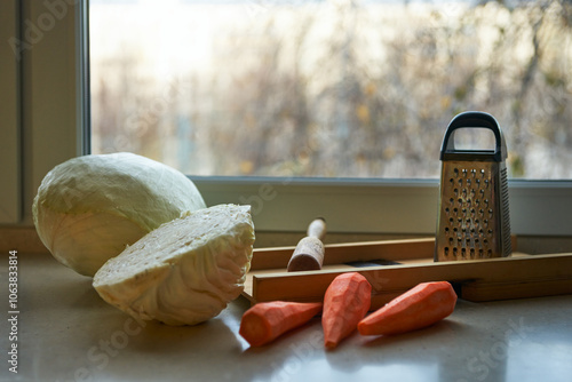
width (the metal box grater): 0.10 meters
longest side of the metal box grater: 0.21 meters
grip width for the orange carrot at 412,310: 0.05 meters
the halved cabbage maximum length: 0.19 meters
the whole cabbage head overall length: 0.22 meters
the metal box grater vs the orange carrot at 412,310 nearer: The orange carrot
